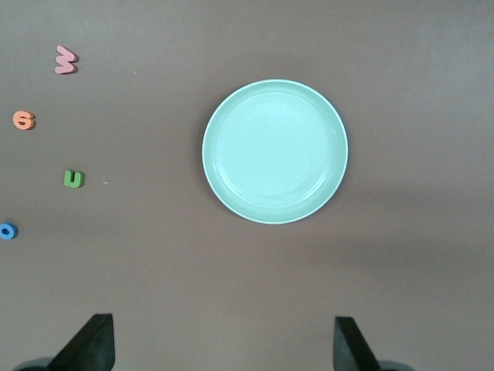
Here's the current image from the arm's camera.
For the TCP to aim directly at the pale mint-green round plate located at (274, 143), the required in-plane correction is 5cm to the right and 8cm up.
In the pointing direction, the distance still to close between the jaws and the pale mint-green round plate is 37cm.
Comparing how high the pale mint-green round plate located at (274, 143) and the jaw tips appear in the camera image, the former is higher.
